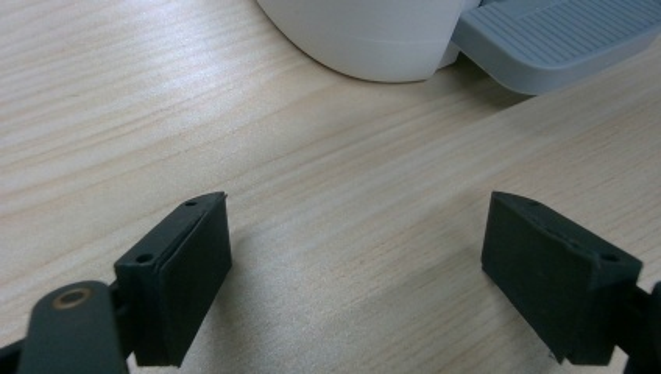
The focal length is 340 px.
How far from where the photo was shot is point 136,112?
0.440ft

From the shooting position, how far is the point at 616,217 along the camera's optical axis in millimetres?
116

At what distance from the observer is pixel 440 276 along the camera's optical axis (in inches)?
4.14

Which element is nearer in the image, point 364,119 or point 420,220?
point 420,220

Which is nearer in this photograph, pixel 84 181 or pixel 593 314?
pixel 593 314

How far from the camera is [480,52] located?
11.5 centimetres

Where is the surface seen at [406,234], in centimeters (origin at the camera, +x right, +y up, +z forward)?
(2.5, -1.6, 11.2)

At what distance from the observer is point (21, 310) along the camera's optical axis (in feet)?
0.321

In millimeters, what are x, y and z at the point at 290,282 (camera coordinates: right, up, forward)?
(-12, -29, 103)

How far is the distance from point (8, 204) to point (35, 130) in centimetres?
3.2

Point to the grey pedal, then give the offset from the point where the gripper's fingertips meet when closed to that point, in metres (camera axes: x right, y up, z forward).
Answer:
(549,36), offset (0.063, 0.057, -0.003)

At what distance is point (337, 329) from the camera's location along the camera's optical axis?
0.319 ft

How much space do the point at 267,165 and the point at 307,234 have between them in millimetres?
31

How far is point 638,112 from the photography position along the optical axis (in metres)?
0.140

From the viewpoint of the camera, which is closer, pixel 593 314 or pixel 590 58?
pixel 593 314

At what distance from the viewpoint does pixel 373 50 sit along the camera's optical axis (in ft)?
0.421

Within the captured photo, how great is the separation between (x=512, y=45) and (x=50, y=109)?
0.173 m

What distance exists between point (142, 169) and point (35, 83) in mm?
69
